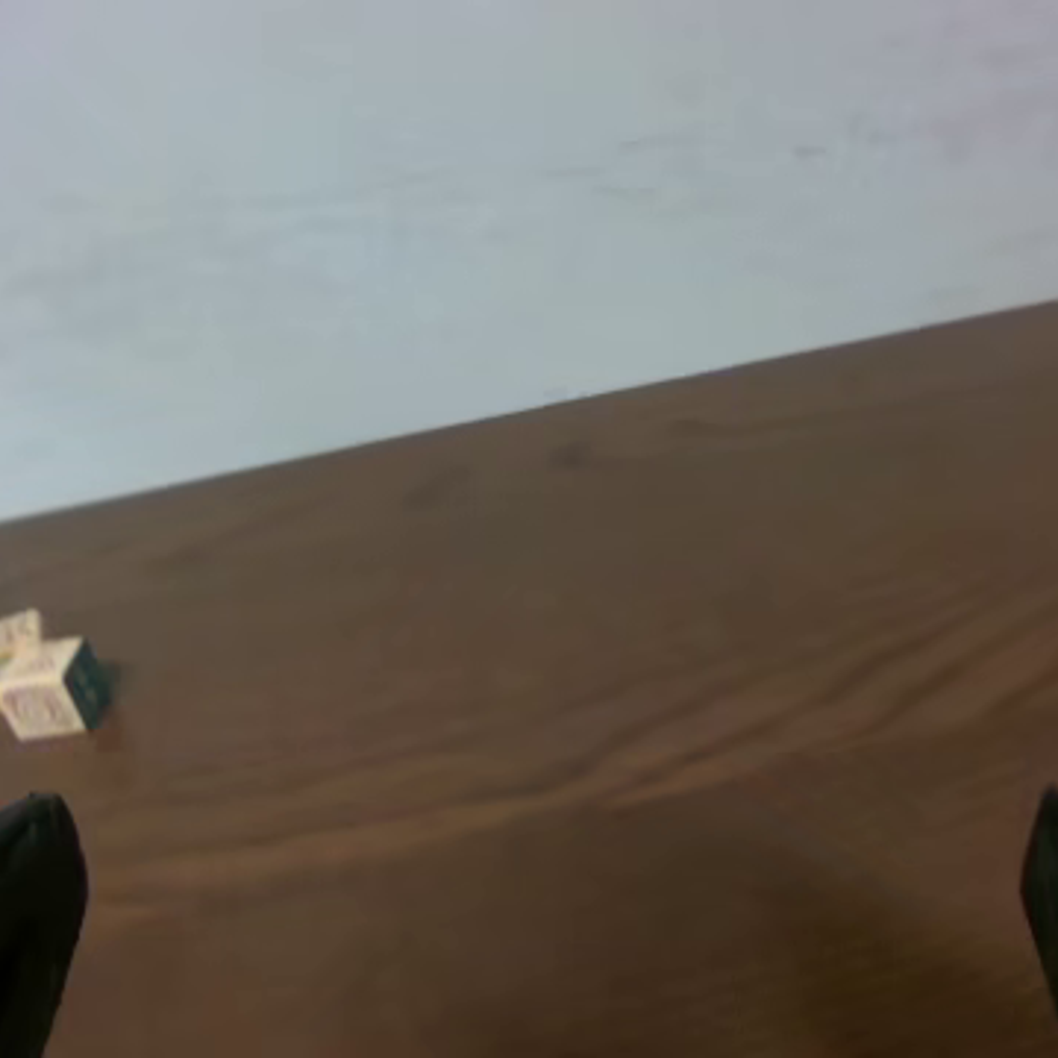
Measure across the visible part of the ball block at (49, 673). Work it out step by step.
Real size ≈ 3.9 cm
Edge pixels: (44, 642), (59, 732)
Size in pixels = √((59 − 44)² + (732 − 642)²) = 91 px
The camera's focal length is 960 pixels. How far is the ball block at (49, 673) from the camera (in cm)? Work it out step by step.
Distance = focal length × real size / size in pixels = 960 × 3.9 / 91 = 41.1 cm
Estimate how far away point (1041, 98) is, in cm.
57.9
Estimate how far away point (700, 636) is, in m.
0.40
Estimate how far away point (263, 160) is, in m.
0.51
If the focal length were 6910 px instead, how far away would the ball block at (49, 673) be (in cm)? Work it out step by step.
Distance = focal length × real size / size in pixels = 6910 × 3.9 / 91 = 296.1 cm
